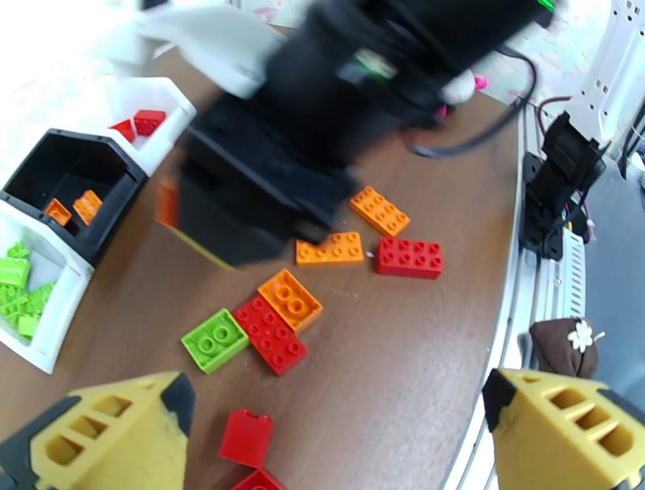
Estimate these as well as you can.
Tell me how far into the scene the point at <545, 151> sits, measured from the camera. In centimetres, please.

33.1

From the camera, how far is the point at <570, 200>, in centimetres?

40.5

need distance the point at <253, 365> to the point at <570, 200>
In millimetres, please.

478

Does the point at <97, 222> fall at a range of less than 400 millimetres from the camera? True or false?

true

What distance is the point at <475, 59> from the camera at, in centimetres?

8.0

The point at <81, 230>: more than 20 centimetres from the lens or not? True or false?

true

